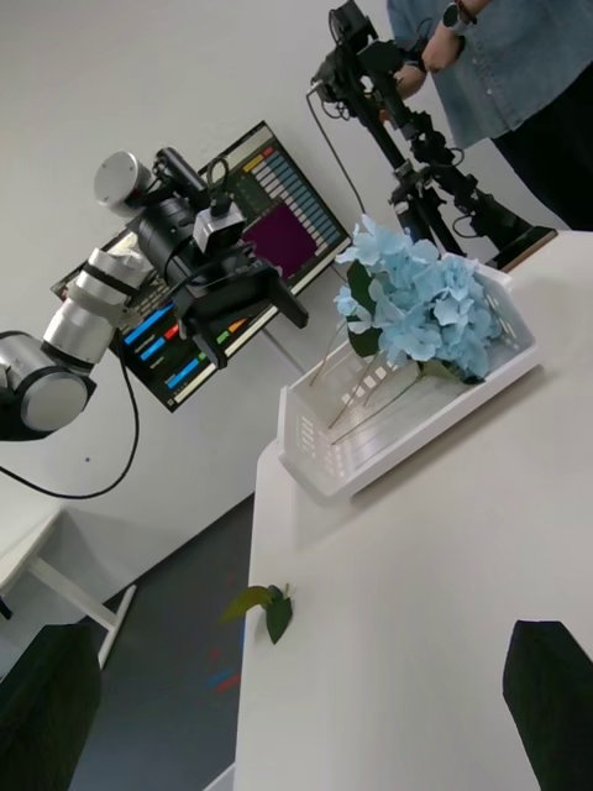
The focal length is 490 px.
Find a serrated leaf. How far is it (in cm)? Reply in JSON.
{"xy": [243, 602], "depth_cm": 60.8}
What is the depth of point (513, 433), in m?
0.54
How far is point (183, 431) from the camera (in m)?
2.70
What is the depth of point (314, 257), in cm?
221.7
